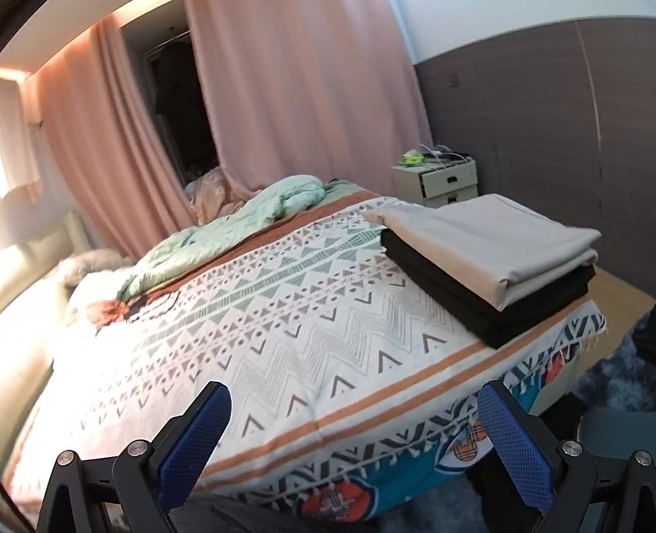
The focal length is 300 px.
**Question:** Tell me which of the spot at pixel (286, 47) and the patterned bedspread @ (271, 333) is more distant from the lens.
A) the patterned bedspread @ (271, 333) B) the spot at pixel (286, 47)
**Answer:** B)

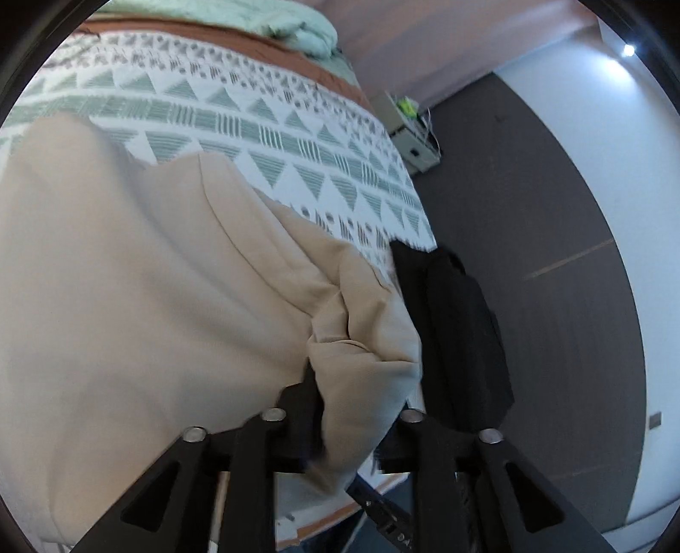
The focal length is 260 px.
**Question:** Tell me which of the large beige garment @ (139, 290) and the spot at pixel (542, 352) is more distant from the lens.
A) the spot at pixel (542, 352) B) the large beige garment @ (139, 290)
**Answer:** A)

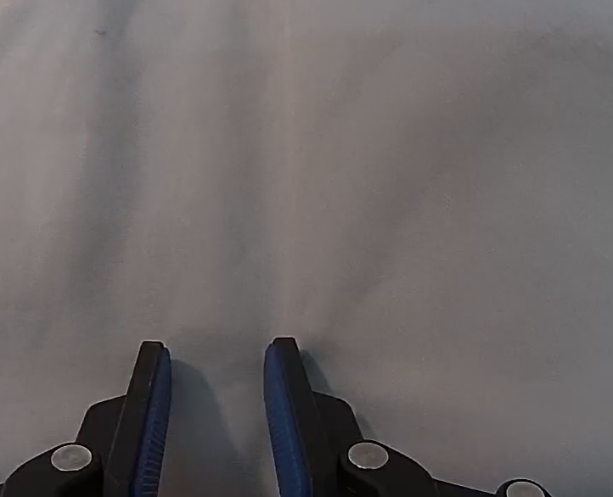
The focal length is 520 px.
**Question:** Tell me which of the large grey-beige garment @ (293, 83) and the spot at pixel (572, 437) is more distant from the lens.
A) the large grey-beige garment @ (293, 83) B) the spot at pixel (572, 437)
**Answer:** A)

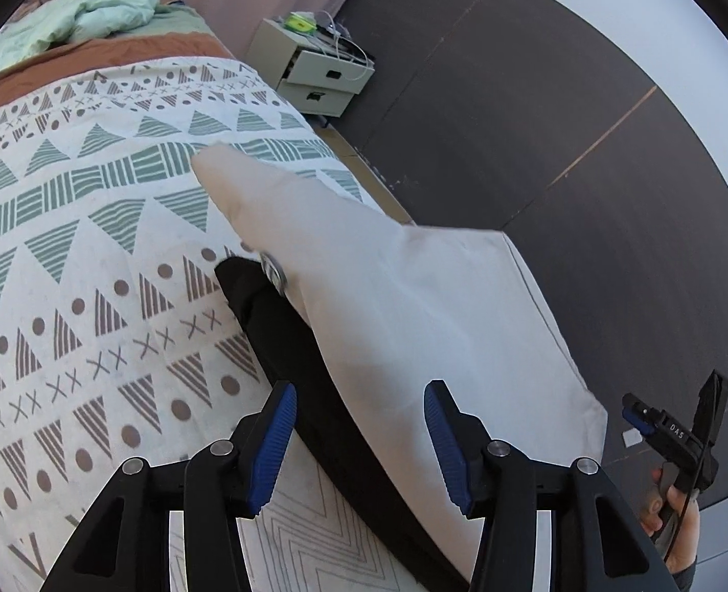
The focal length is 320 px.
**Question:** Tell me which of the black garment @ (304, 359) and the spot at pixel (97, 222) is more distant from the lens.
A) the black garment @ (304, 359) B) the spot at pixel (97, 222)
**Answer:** B)

